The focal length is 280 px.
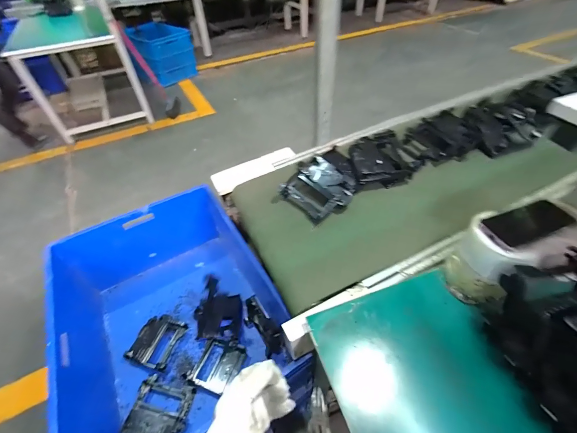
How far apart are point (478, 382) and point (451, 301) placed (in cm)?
15.5

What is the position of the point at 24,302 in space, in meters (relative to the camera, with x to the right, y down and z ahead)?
(-1.451, 0.473, 1.556)

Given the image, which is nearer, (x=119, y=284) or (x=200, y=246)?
(x=119, y=284)

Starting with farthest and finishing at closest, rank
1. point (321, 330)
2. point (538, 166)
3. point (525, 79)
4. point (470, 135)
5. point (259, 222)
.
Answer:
point (525, 79) → point (538, 166) → point (470, 135) → point (259, 222) → point (321, 330)

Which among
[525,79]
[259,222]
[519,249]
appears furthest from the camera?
[525,79]

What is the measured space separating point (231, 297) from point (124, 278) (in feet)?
1.566

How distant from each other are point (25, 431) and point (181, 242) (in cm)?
98.3

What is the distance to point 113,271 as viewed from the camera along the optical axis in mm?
1151

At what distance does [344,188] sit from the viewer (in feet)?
2.623

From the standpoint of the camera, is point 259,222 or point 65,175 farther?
point 65,175

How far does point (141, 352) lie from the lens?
101.9 centimetres

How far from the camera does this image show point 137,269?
1215 mm

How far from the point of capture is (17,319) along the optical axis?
5.084ft

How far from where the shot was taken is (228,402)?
15.49 inches

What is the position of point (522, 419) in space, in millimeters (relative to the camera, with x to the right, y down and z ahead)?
(392, 339, 475)

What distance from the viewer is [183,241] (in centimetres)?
131.3

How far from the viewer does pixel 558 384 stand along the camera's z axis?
1.384ft

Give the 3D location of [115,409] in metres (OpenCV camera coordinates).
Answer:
(-0.556, 0.619, 0.911)

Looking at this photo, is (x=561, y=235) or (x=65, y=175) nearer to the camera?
(x=561, y=235)

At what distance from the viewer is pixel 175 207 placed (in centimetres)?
119.0

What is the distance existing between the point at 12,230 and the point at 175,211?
4.776 feet

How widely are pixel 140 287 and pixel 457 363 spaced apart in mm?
1169

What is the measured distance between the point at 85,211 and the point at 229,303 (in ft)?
5.170
